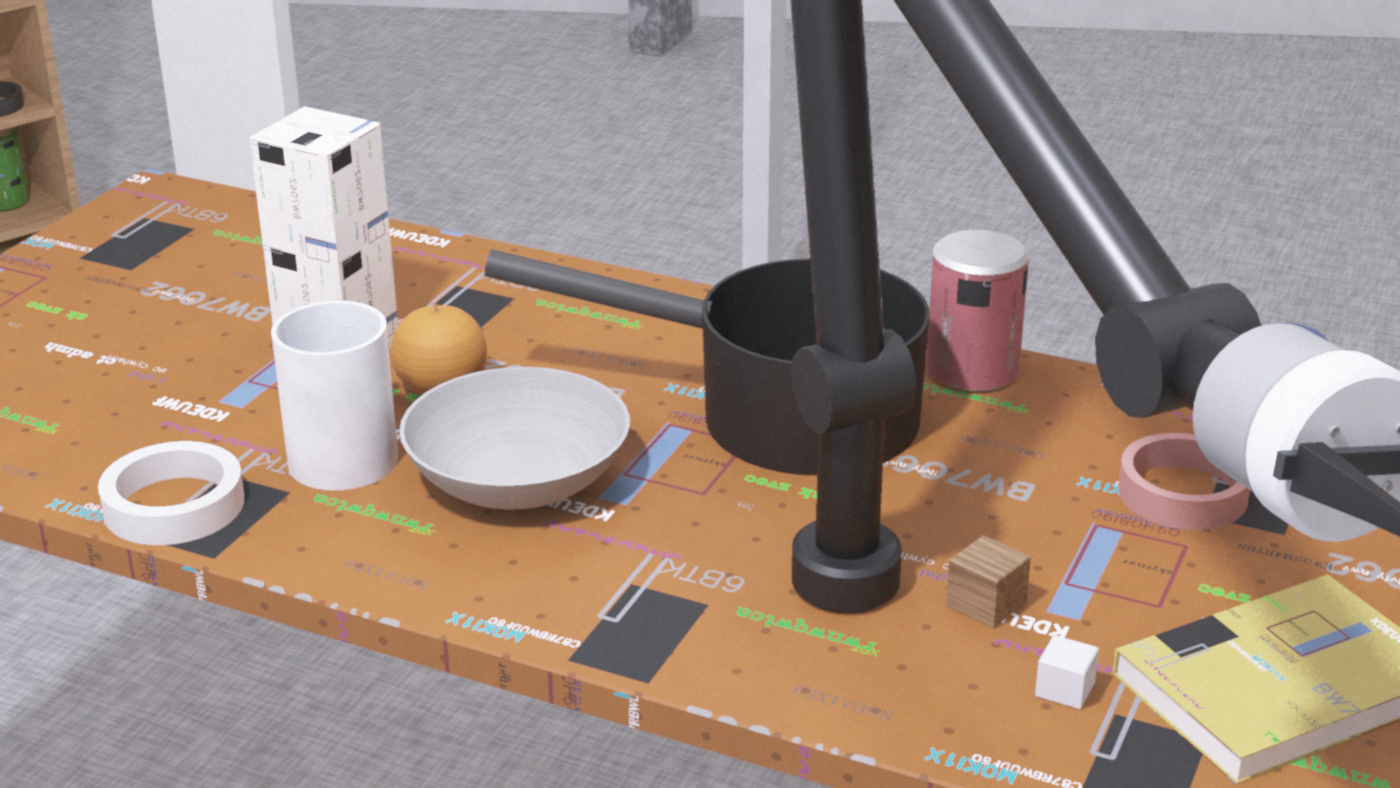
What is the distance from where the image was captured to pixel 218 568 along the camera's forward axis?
1.401m

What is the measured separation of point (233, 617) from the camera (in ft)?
8.549

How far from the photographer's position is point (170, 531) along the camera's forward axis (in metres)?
1.422

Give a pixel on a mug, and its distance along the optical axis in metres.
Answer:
(335, 394), 1.446 metres

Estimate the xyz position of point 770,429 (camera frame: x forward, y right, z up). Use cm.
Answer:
(148.9, 5.1, -2.6)

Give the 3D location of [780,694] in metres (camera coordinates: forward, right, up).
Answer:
(1.281, 0.051, -0.189)

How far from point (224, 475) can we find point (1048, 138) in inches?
27.22

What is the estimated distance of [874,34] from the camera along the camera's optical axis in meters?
4.424

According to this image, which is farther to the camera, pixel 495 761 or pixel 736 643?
pixel 495 761

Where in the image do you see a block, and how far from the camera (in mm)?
[1066, 672], 1257 mm

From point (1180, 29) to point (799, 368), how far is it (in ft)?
11.069

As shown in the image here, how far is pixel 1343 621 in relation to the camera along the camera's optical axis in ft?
4.298

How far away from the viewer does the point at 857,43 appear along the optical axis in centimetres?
121.7

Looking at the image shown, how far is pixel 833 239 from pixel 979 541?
244 mm

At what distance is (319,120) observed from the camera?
1.584m

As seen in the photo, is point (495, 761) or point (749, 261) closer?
point (495, 761)

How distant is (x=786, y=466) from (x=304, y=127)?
456 mm

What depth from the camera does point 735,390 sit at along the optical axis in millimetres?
1492
